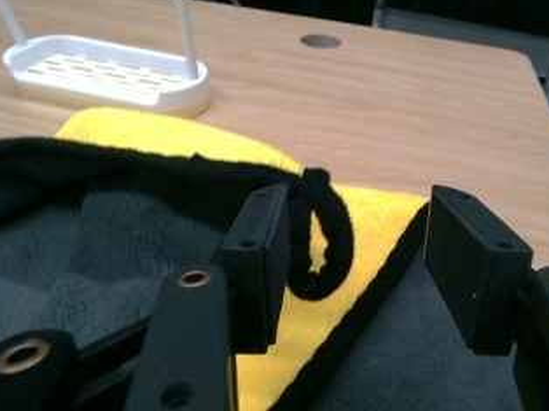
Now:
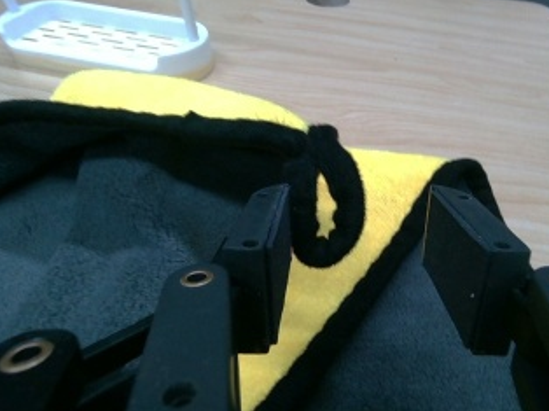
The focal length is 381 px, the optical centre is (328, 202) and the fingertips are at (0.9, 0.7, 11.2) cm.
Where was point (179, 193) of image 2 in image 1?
[179, 226]
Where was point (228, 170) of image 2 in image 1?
[225, 205]
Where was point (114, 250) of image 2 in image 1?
[115, 280]
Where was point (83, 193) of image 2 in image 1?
[86, 223]
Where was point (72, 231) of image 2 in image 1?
[74, 260]
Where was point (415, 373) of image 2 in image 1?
[398, 401]
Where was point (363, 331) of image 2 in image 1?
[350, 360]
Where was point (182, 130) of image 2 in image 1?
[187, 170]
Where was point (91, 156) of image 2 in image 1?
[96, 189]
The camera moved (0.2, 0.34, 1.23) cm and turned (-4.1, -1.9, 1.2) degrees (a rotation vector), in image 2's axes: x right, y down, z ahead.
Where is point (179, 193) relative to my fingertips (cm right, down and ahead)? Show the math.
In image 1: (179, 226)
Lens distortion: small
With the camera's turn undone = (179, 226) rotated by (4.1, 1.9, -1.2) degrees = (194, 202)
Disparity in x = 194 - 179 = 15 px
Pixels from centre = 194 - 328 = -134 px
Depth = (focal length * move right - pixels from centre * move ahead) / disparity = (381 * 0.2 - (-134) * 1.23) / 15 = (76.2 - (-164.82)) / 15 = 241.02 / 15 = 16.1 cm
Right of the camera = (x - centre x) * depth / focal length = (179 - 328) * 16.1 / 381 = -6.3 cm
Down from the camera = (y - centre y) * depth / focal length = (193 - 202) * 16.1 / 381 = -0.4 cm
From the fingertips = (right, down, depth) - fingertips = (-6.3, -0.4, 16.1) - (0.9, 0.7, 11.2) = (-7.2, -1.1, 4.9) cm
Between the fingers? no
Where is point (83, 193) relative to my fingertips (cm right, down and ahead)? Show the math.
In image 1: (86, 223)
Lens distortion: small
With the camera's turn undone = (86, 223) rotated by (4.1, 1.9, -1.2) degrees = (104, 200)
Disparity in x = 104 - 83 = 21 px
Pixels from centre = 104 - 328 = -224 px
Depth = (focal length * move right - pixels from centre * move ahead) / disparity = (381 * 0.2 - (-224) * 1.23) / 21 = (76.2 - (-275.52)) / 21 = 351.72 / 21 = 16.7 cm
Right of the camera = (x - centre x) * depth / focal length = (83 - 328) * 16.7 / 381 = -10.7 cm
Down from the camera = (y - centre y) * depth / focal length = (193 - 202) * 16.7 / 381 = -0.4 cm
From the fingertips = (right, down, depth) - fingertips = (-10.7, -0.4, 16.7) - (0.9, 0.7, 11.2) = (-11.6, -1.1, 5.5) cm
Between the fingers? no
